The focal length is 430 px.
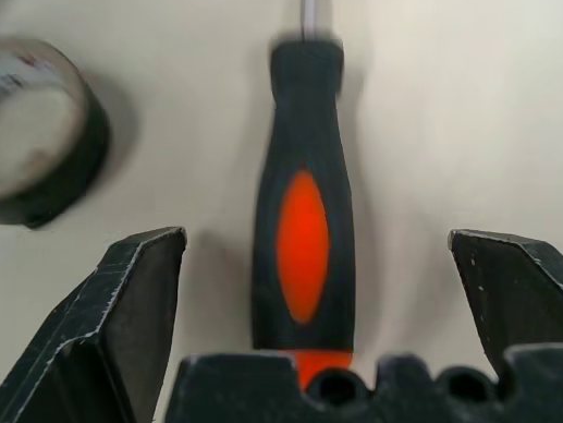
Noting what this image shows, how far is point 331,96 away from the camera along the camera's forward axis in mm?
111

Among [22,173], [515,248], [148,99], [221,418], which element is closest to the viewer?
[221,418]

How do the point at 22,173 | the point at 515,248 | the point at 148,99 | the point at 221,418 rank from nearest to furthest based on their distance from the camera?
the point at 221,418 → the point at 515,248 → the point at 22,173 → the point at 148,99

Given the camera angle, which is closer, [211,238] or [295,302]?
[295,302]

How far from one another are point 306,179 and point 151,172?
47 mm

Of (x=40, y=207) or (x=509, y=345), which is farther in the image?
(x=40, y=207)

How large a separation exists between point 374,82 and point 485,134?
0.116 feet

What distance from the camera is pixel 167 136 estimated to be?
126 millimetres

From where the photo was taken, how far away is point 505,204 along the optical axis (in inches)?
4.50

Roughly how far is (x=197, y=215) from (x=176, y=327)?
0.098ft

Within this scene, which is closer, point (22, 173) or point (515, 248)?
point (515, 248)

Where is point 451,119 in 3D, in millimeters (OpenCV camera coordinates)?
(49, -27, 124)

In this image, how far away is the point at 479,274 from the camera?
0.090 meters

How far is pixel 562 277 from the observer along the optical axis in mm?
67

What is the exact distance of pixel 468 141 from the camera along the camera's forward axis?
0.399 feet

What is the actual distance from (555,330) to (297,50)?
87 millimetres

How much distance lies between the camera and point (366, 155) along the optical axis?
12.2 cm

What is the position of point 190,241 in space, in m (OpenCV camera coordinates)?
(-0.024, 0.008, 0.114)

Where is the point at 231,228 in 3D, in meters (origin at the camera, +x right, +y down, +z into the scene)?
(-0.013, 0.005, 0.115)

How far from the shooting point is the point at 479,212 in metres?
0.114

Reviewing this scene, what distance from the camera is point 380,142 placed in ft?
0.403

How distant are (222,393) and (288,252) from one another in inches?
1.87

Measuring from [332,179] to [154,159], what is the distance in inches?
2.09
